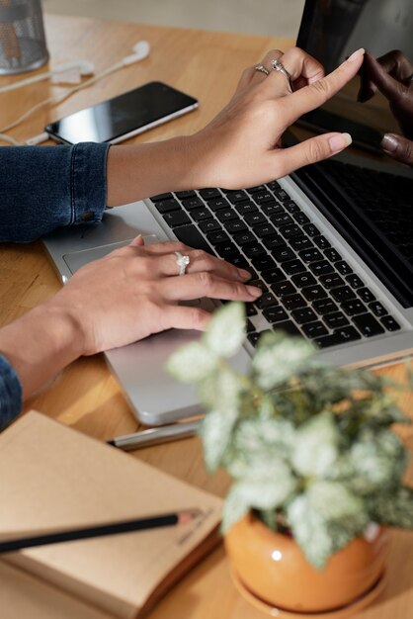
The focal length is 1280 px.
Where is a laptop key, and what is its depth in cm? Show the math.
Location: (338, 337)
Endpoints: (315, 343), (359, 333)
Apparent span = √((359 − 315)² + (343 − 333)²) = 45 px
Real span ≈ 3.1 cm
Distance from the camera = focal length × real span / apparent span = 1280 × 3.1 / 45 = 88.2 cm
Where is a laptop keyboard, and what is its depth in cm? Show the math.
Location: (280, 262)
Endpoints: (183, 191), (374, 335)
Apparent span = √((374 − 183)² + (335 − 191)²) = 239 px
Real span ≈ 18.5 cm
Distance from the camera = focal length × real span / apparent span = 1280 × 18.5 / 239 = 99.1 cm
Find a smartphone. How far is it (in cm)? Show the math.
Location: (123, 116)
Endpoints: (50, 135), (193, 98)
Apparent span = √((193 − 50)² + (135 − 98)²) = 148 px
Real span ≈ 13.7 cm
Distance from the camera = focal length × real span / apparent span = 1280 × 13.7 / 148 = 118.5 cm
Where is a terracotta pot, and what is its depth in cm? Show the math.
Location: (294, 572)
Endpoints: (229, 560), (379, 577)
Apparent span = √((379 − 229)² + (577 − 560)²) = 151 px
Real span ≈ 8.4 cm
Distance from the camera = focal length × real span / apparent span = 1280 × 8.4 / 151 = 71.2 cm
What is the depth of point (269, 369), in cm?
66.9
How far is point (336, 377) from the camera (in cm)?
67.8
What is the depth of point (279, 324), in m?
0.917
